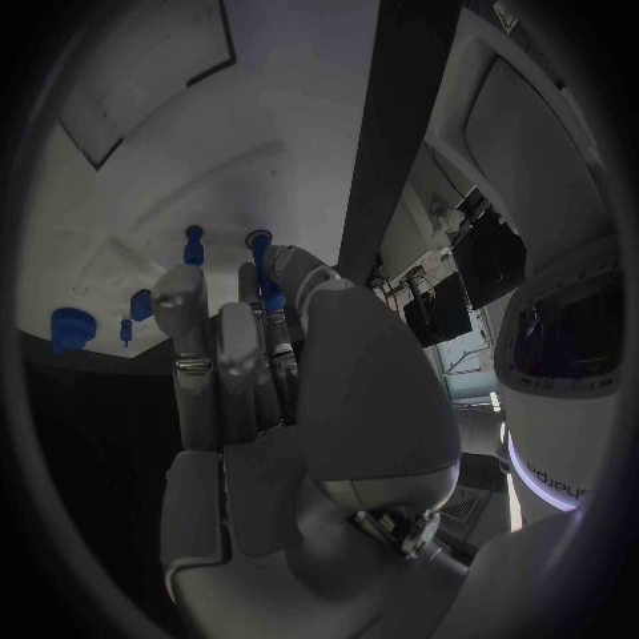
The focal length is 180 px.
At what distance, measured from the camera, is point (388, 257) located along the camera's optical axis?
1199mm

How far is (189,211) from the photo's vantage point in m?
0.09

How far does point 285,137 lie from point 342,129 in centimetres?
3.5

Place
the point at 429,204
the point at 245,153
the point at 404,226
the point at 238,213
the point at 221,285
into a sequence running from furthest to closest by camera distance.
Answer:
the point at 404,226, the point at 429,204, the point at 221,285, the point at 238,213, the point at 245,153

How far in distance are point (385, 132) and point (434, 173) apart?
3.067 ft

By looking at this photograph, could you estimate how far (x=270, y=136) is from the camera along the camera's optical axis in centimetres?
7.3

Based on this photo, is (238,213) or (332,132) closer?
(332,132)

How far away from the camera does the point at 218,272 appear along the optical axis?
149mm

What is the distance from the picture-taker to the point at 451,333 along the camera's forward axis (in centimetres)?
99.2

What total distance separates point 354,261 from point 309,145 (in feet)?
0.60

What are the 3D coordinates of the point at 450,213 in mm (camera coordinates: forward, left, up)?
(676, -667, 414)

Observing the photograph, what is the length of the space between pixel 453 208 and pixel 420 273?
1.910 feet

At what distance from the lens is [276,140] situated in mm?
76

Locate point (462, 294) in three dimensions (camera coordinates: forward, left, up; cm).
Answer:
(92.0, -94.9, 12.2)

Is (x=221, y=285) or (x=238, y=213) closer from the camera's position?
(x=238, y=213)

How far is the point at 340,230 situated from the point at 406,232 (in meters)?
1.14

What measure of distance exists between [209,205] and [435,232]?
1.09 metres

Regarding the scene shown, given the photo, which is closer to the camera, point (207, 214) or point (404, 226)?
point (207, 214)

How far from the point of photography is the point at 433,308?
1.11 meters

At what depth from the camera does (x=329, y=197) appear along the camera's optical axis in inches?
5.13

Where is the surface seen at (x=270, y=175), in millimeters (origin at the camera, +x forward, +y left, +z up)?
(92, 27, 69)

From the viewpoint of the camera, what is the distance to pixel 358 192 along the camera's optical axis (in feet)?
0.45

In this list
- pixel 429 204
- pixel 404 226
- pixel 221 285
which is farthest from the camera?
pixel 404 226
